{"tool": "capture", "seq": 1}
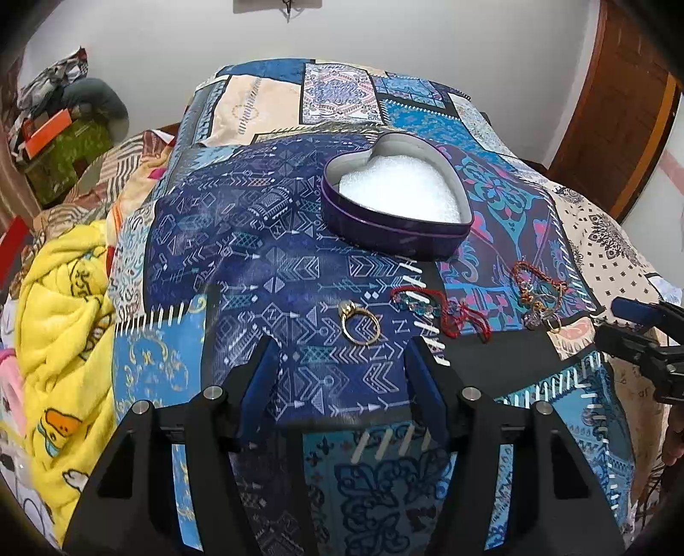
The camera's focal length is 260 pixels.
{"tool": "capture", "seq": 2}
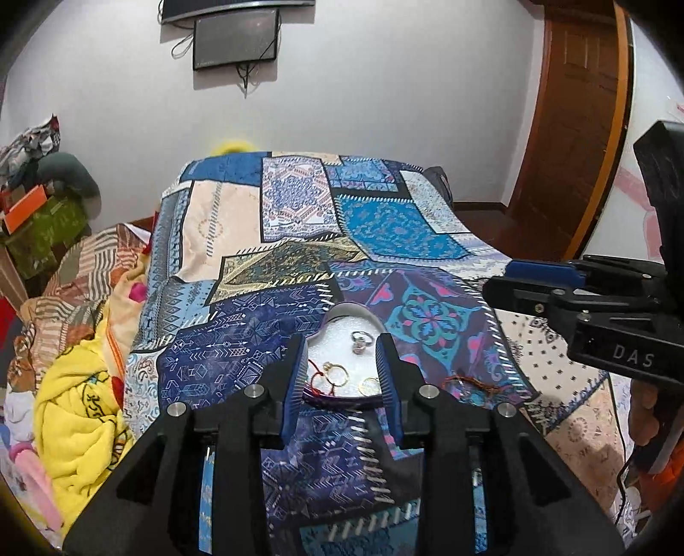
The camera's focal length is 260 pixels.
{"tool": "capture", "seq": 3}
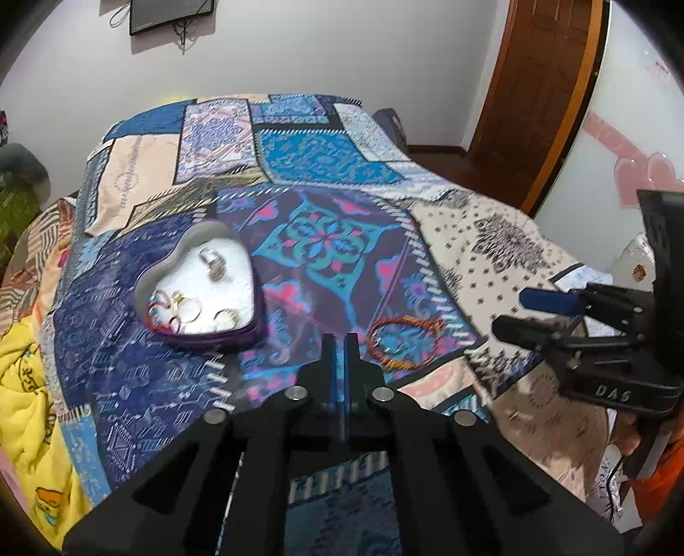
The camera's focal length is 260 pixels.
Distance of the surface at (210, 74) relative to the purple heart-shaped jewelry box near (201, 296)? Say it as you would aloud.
One hundred thirty centimetres.

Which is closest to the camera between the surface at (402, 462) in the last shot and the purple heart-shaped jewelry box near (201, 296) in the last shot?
The surface at (402, 462) in the last shot.

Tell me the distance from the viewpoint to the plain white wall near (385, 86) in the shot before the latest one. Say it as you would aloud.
One hundred fourteen centimetres.

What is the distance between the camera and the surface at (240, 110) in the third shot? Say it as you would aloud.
Fifty-two centimetres.

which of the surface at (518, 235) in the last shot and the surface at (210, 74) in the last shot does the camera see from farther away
The surface at (210, 74) in the last shot.

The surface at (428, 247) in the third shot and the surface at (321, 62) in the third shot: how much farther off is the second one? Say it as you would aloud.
Seventy-seven centimetres.

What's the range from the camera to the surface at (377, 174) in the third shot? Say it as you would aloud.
Forty-eight centimetres.

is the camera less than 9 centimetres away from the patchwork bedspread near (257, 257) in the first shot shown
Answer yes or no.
No.

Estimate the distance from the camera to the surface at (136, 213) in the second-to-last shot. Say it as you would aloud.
One hundred fourteen centimetres.

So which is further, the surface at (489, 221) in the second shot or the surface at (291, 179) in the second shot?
The surface at (489, 221) in the second shot.

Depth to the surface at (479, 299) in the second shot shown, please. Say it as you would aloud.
Thirty-two centimetres.

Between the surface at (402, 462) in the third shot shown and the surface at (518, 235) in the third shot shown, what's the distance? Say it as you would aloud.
Thirty-one centimetres.

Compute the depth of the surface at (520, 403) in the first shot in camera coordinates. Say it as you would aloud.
Eleven centimetres.

